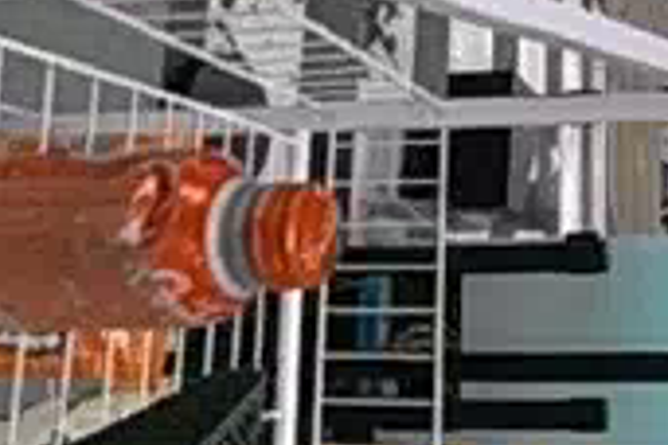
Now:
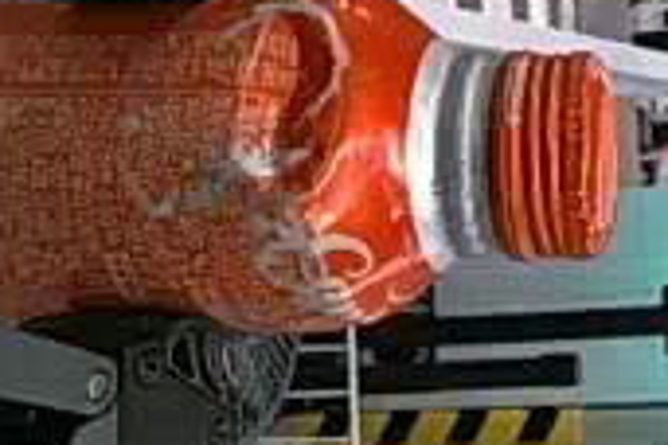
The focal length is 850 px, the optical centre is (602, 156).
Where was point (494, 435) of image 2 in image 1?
out of view
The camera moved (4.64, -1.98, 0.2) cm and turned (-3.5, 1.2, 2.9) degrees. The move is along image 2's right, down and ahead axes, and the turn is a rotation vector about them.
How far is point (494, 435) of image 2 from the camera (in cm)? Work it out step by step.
Match in image 1: out of view, so can't triangulate
Depth by eye ~ 207.1 cm
